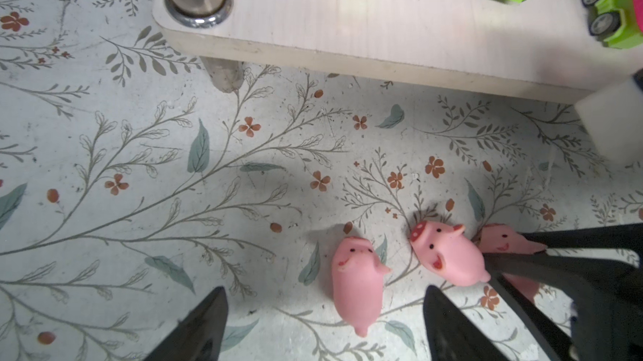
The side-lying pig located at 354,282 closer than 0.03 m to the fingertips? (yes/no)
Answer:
No.
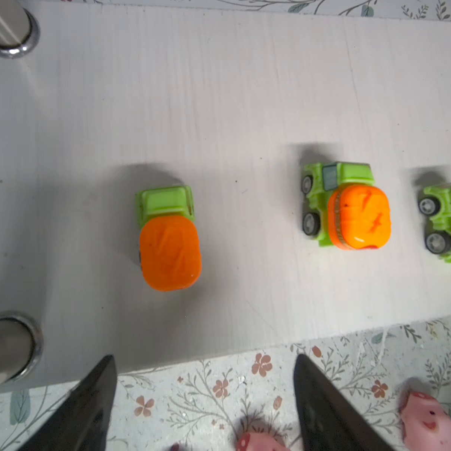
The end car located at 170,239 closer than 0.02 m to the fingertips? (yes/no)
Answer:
No.
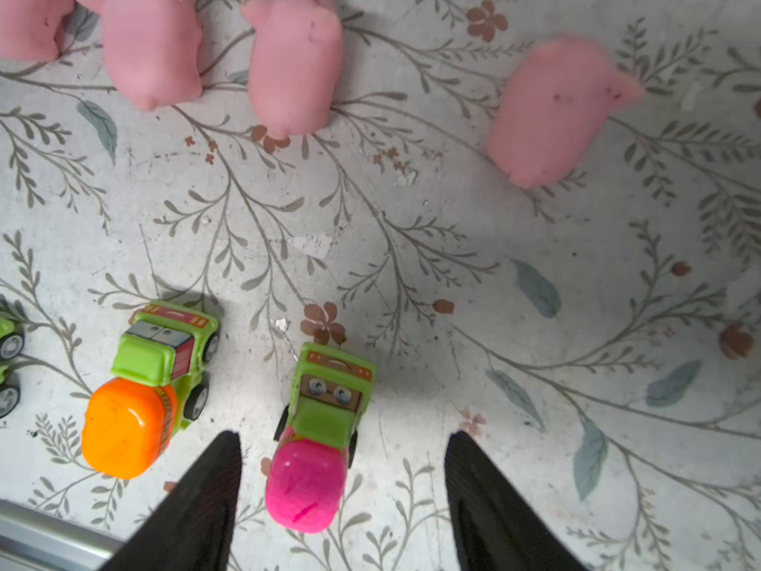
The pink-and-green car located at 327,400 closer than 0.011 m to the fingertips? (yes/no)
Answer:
No.
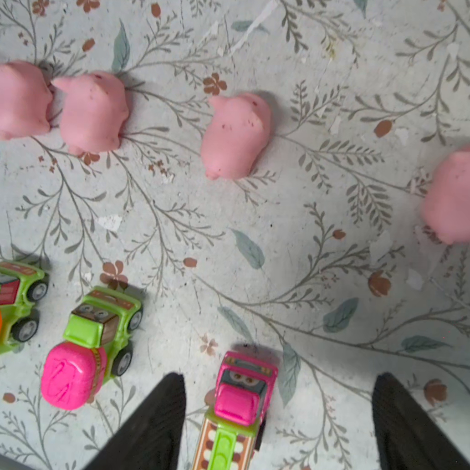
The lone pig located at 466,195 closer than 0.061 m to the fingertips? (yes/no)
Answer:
No.
